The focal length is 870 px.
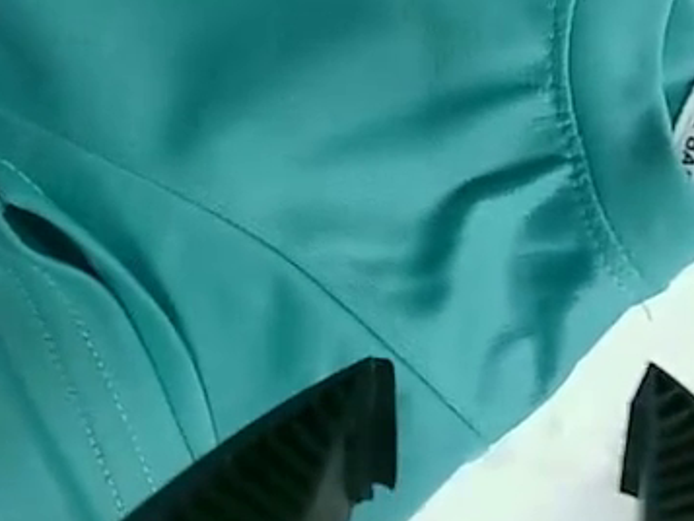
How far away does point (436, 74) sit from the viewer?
0.176 metres

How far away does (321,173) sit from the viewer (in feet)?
0.588

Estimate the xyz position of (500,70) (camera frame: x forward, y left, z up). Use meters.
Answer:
(0.173, -0.031, 0.038)

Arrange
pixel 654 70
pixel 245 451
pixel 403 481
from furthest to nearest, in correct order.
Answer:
1. pixel 403 481
2. pixel 654 70
3. pixel 245 451

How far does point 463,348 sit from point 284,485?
0.087 metres

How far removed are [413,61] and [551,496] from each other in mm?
103

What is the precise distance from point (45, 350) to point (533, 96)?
10.8 centimetres

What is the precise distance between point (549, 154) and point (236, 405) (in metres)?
0.083

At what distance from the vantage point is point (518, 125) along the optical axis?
0.571ft

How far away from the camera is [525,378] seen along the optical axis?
18.8 centimetres

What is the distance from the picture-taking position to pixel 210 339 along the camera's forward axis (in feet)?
0.603

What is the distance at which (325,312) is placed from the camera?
0.183 metres

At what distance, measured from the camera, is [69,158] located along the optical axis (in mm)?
178

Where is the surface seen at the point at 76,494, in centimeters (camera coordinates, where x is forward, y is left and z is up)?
(18.3, 5.4, -4.7)

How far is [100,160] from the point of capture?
0.585 feet

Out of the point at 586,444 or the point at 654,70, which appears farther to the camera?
the point at 586,444

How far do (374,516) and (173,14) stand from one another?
11.2cm

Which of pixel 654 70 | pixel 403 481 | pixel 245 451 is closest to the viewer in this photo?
pixel 245 451

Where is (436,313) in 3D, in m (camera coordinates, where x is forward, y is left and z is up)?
(0.182, -0.019, -0.011)

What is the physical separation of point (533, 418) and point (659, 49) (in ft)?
0.280

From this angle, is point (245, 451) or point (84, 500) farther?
point (84, 500)

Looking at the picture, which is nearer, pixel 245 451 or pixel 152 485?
pixel 245 451

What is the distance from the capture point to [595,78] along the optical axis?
6.61 inches
